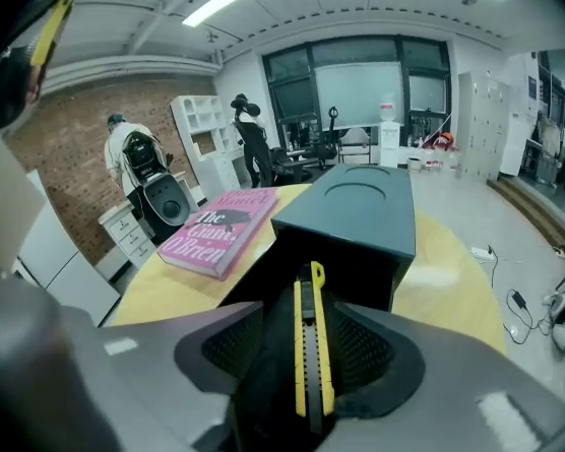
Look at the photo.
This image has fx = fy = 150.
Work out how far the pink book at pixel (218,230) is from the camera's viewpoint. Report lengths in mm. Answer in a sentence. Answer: From the viewpoint of this photo, the pink book at pixel (218,230) is 252 mm away.
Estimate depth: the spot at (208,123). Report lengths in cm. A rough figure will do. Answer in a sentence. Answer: Measured from the camera, the spot at (208,123) is 243 cm away.
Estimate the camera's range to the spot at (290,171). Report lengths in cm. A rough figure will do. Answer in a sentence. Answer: From the viewpoint of this photo, the spot at (290,171) is 121 cm away.
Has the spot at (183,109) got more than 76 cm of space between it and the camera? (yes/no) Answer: yes
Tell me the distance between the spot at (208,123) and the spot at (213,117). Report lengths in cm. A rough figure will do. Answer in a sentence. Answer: Measured point to point, the spot at (208,123) and the spot at (213,117) are 19 cm apart.
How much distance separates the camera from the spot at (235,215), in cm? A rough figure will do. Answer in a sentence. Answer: In this image, the depth of the spot at (235,215) is roughly 28 cm.
